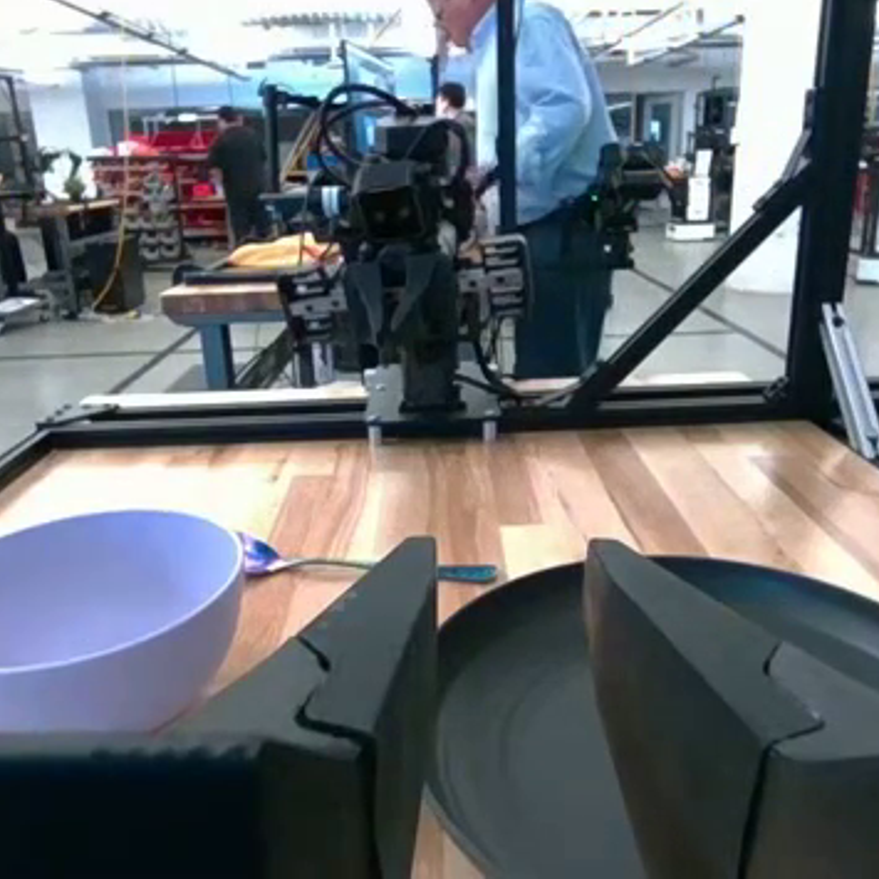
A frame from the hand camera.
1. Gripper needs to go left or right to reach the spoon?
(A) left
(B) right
A
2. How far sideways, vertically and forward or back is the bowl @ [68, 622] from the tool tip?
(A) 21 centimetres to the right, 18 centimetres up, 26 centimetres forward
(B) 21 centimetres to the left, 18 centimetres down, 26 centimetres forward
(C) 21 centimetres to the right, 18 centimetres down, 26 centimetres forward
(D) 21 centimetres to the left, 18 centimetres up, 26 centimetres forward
B
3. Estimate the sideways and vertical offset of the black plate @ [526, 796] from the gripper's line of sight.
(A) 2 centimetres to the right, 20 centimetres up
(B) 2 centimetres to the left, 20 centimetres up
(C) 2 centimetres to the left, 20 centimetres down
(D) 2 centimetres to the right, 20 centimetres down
D
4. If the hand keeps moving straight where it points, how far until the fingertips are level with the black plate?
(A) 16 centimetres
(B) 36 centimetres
A
